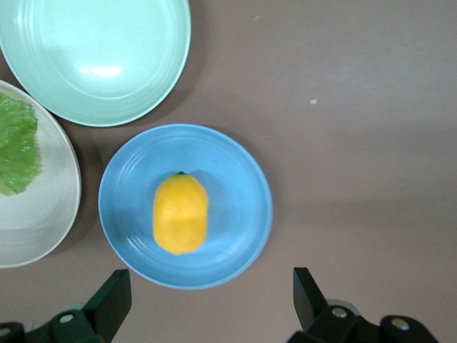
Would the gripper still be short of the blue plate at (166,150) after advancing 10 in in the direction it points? No.
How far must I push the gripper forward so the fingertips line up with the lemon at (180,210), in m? 0.105 m from the fingertips.
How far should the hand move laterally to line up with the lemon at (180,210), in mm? It comes to 36 mm left.
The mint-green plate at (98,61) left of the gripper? Yes.
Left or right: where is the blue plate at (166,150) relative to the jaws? Left, as far as I can tell.
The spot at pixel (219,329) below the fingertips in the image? Yes.
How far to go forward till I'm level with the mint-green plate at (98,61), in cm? That'd be 15.2 cm.
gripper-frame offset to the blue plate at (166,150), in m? Move 0.059 m left, 0.067 m up and 0.150 m forward.
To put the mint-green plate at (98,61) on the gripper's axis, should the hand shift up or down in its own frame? Move the gripper up.
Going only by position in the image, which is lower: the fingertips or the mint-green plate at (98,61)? In the image, the fingertips appear lower than the mint-green plate at (98,61).
